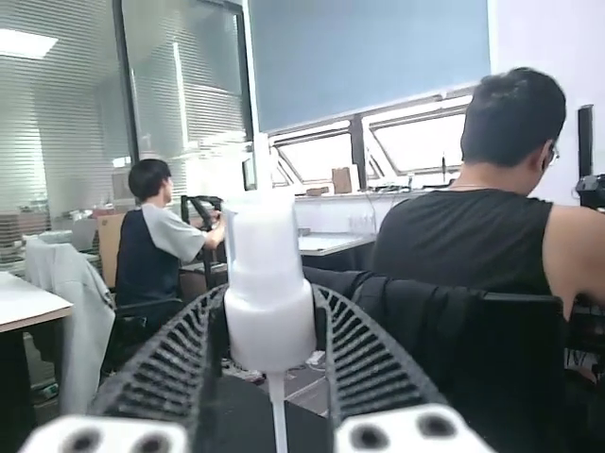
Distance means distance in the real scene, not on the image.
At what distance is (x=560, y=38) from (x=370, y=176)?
125.3 centimetres

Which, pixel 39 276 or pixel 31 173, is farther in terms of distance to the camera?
pixel 31 173

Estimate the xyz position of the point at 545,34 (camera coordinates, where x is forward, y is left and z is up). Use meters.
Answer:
(1.913, -1.113, 0.836)

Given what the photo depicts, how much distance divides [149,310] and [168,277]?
187mm

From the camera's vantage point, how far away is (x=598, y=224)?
0.645m

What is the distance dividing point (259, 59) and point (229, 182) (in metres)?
0.977

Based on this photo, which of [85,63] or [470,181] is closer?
[470,181]

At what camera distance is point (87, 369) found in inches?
61.41

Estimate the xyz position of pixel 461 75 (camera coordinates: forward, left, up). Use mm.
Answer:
(2228, -856, 755)

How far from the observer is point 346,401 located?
0.086 m

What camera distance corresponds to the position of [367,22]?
259.0cm

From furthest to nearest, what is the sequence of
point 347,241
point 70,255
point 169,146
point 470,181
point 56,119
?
point 169,146 → point 56,119 → point 347,241 → point 70,255 → point 470,181

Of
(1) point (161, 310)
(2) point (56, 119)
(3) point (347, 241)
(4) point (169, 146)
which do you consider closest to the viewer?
(1) point (161, 310)

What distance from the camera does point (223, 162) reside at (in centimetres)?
342.4

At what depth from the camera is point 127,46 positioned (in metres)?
2.957

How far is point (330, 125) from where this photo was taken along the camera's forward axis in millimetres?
2943

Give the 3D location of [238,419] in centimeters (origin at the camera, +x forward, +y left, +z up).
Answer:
(60.6, 8.2, -28.0)

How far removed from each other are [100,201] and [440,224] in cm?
263.5

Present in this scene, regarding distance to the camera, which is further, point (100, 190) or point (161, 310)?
point (100, 190)

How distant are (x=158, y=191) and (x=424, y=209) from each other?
1569 millimetres

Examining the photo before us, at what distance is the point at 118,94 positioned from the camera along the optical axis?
2.945m

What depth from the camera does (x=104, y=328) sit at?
1.624 meters

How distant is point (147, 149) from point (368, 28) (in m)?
1.710
